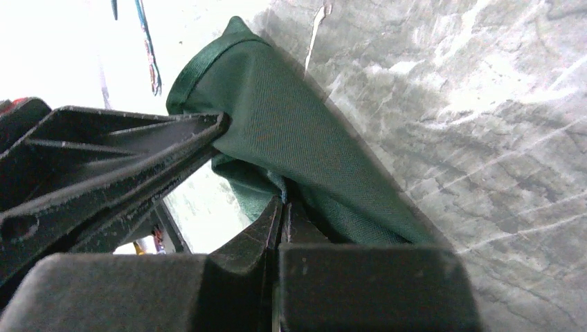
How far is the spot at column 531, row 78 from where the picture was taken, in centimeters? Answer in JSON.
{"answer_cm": 6.9}
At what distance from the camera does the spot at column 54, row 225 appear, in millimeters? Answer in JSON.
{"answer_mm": 103}
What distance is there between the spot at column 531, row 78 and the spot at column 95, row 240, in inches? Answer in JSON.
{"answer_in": 5.9}
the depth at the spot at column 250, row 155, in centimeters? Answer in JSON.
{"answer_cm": 12.0}
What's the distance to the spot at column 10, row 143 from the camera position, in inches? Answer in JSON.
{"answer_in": 4.8}
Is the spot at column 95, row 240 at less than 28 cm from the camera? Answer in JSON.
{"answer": true}
